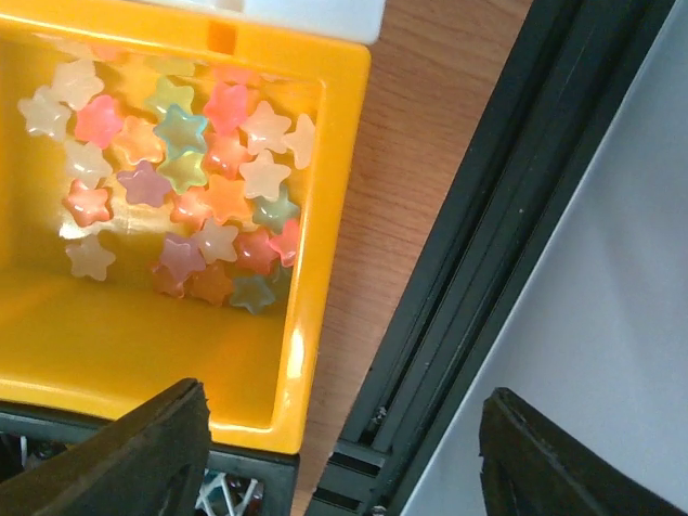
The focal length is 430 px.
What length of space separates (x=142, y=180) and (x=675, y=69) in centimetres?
22.8

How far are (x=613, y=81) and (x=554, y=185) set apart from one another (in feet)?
0.175

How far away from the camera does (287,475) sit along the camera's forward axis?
13.7cm

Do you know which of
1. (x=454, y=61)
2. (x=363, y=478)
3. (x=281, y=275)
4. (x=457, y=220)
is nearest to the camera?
(x=454, y=61)

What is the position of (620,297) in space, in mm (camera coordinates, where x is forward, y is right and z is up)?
(168, 110, -16)

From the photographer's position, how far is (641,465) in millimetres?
135

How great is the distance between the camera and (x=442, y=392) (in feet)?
0.819

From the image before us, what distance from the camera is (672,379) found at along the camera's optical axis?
0.137 meters

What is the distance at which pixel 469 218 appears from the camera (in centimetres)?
21.3

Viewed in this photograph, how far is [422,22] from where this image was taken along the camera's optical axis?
0.541 feet

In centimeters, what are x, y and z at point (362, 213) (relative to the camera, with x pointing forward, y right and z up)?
(18.8, 0.8, 2.0)

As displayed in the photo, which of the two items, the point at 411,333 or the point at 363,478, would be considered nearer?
the point at 411,333

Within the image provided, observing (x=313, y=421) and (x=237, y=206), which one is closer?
(x=237, y=206)

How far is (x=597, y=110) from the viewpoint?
201mm

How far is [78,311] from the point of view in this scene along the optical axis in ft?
0.558

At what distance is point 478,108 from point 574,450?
5.66 inches

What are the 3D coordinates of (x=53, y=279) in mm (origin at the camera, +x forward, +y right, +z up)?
(189, -130, -9)

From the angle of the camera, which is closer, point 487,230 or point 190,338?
point 190,338

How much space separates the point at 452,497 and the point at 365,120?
0.674 ft

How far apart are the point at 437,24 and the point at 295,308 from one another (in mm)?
126

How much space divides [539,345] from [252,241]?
14.5 centimetres

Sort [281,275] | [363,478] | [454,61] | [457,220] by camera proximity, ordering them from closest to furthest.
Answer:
[454,61] → [281,275] → [457,220] → [363,478]

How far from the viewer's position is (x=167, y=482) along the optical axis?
0.078 m
